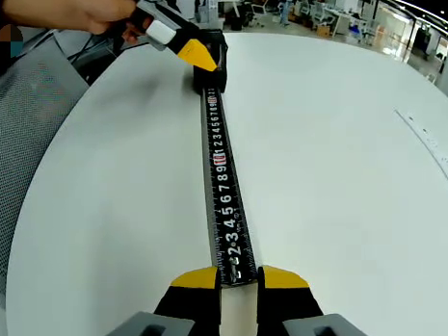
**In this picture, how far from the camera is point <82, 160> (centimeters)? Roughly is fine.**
20 centimeters

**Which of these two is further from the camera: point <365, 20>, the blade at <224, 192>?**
point <365, 20>

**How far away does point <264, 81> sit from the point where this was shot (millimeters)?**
292 millimeters

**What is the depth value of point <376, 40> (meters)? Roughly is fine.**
3.15 meters

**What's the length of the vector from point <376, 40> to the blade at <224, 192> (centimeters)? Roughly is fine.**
564 centimeters

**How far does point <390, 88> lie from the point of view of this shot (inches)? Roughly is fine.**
12 inches

